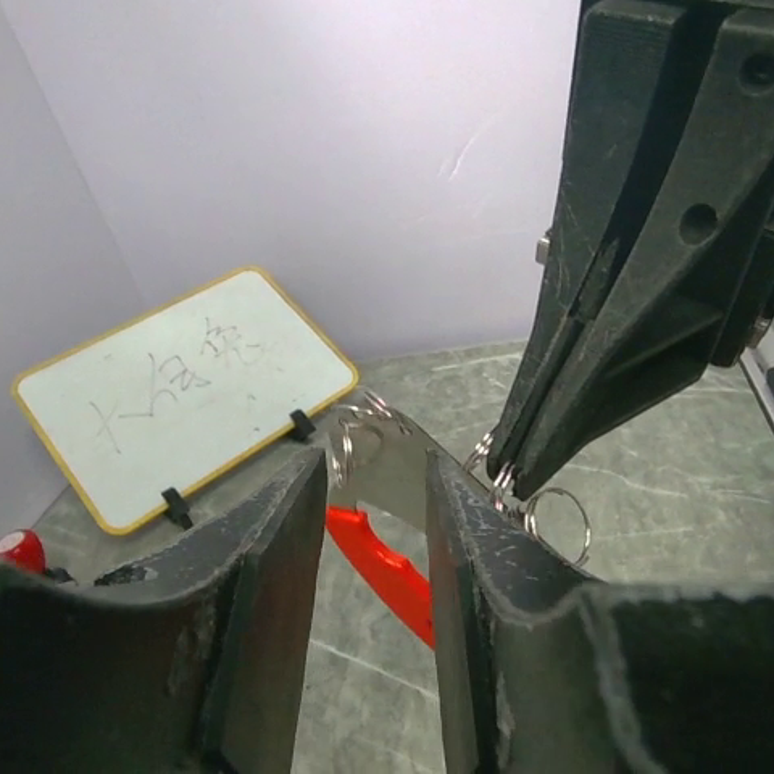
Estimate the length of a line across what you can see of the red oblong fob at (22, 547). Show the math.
Actual size ≈ 3.6 cm
Endpoints: (1, 540), (44, 556)
Apparent size = sqrt((44 - 1)^2 + (556 - 540)^2) = 46 px
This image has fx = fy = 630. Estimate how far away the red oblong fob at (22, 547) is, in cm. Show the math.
Depth = focal length * actual size / apparent size = 630 * 3.6 / 46 = 49.3 cm
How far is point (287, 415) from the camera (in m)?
0.66
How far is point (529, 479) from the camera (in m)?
0.17
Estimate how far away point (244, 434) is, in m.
0.64
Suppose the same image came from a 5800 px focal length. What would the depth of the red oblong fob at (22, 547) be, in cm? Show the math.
Depth = focal length * actual size / apparent size = 5800 * 3.6 / 46 = 453.9 cm
